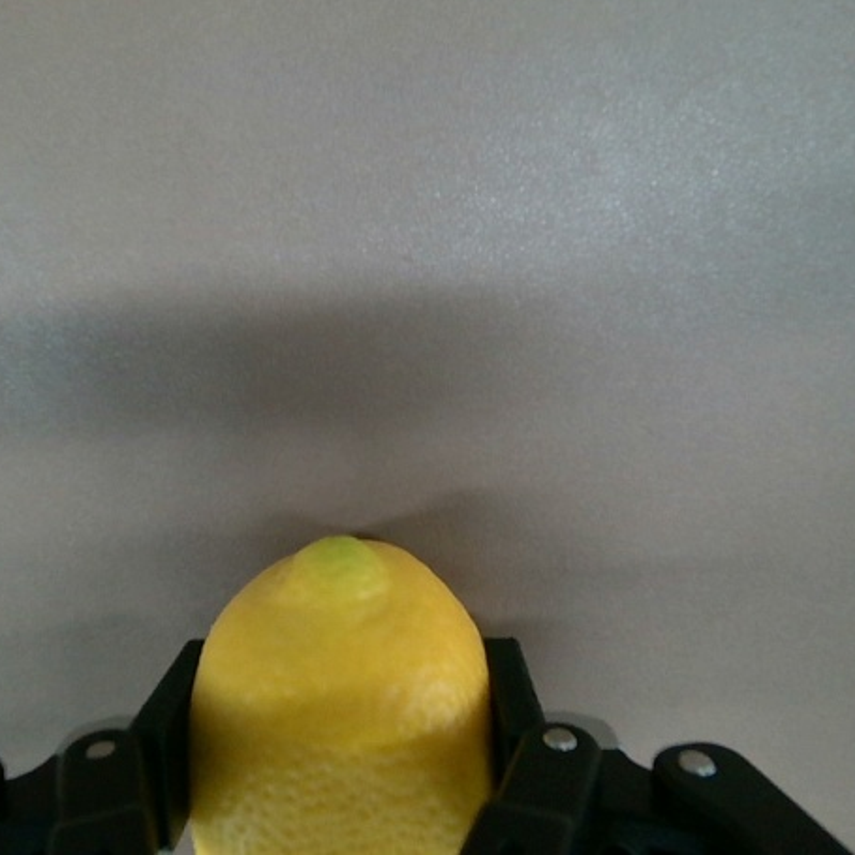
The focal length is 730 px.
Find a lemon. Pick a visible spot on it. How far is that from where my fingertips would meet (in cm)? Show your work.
Where the fingertips would meet: pixel (351, 671), depth ≈ 16.4 cm
Lemon: pixel (342, 696), depth ≈ 11.7 cm
Forward = object depth - fingertip depth = 11.7 - 16.4 = -4.7 cm
Right of the fingertips ≈ 0.2 cm
Down from the fingertips ≈ -1.3 cm
Total distance = sqrt(forward^2 + right^2 + down^2) = sqrt((-4.7)^2 + 0.2^2 + (-1.3)^2) = 4.9 cm
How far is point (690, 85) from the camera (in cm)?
14.7
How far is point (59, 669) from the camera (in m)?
0.177
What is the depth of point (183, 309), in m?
0.161
